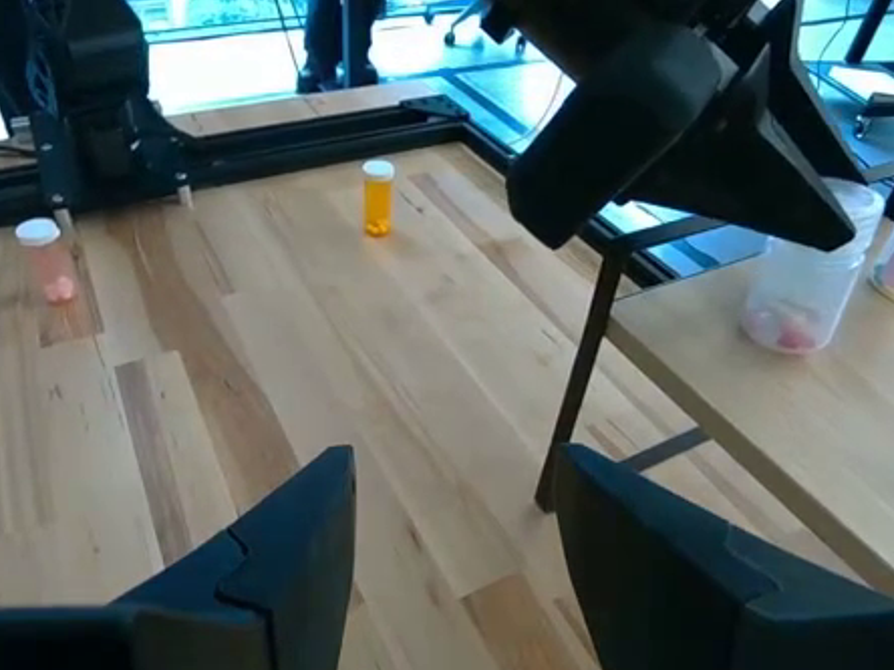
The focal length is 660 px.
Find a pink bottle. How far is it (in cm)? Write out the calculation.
Pixel: (39, 230)
Edges: (33, 220), (69, 301)
Apparent size = √((69 - 33)² + (301 - 220)²) = 89 px
Real size ≈ 6.4 cm
Distance from the camera = focal length · real size / apparent size = 660 · 6.4 / 89 = 47.5 cm
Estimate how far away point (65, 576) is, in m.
0.331
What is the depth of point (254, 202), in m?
0.610
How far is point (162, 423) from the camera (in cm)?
40.8
